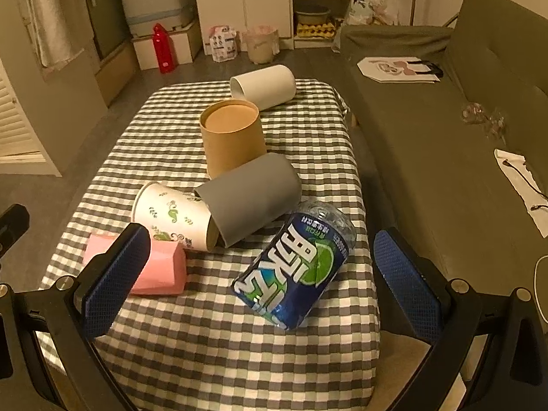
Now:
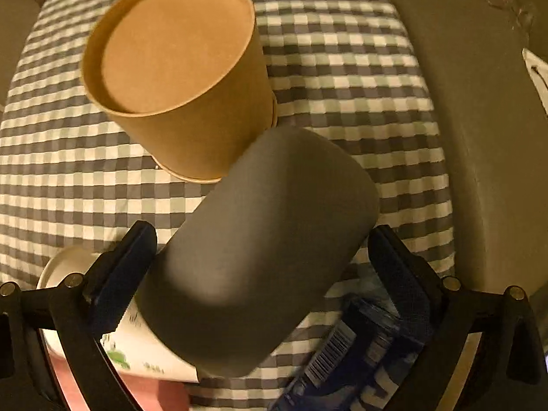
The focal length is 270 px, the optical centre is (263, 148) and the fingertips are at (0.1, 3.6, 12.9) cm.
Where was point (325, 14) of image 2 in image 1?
[302, 129]
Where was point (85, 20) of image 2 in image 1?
[177, 118]
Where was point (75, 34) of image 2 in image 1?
[170, 123]
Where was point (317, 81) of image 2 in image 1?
[291, 157]
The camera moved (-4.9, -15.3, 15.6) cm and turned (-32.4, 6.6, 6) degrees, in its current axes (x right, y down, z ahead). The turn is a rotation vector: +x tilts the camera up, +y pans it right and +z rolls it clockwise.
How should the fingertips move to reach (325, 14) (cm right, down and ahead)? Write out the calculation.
Same point in image 1: (302, 129)
Lens distortion: too large to triangulate
Depth ≈ 19.2 cm
Right of the camera ≈ 4.9 cm
Down from the camera ≈ -10.7 cm
From the fingertips = (right, down, depth) - fingertips = (4.9, -10.7, 19.2) - (0.1, 3.6, 12.9) = (4.8, -14.3, 6.3) cm
Between the fingers? no
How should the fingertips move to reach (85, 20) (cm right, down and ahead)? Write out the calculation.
Same point in image 1: (177, 118)
Lens distortion: too large to triangulate
Depth ≈ 20.7 cm
Right of the camera ≈ -18.0 cm
Down from the camera ≈ -13.0 cm
From the fingertips = (right, down, depth) - fingertips = (-18.0, -13.0, 20.7) - (0.1, 3.6, 12.9) = (-18.1, -16.6, 7.8) cm
Between the fingers? no
